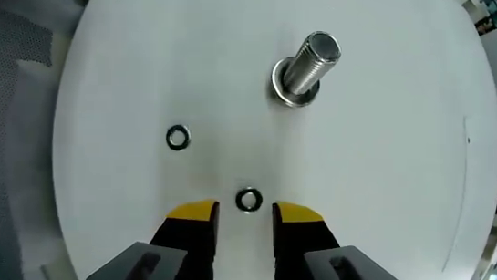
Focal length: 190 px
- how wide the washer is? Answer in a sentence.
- The true width of the washer is 0.8 inches.
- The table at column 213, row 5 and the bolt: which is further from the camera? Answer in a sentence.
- Out of the table and the bolt, the one further from the camera is the table.
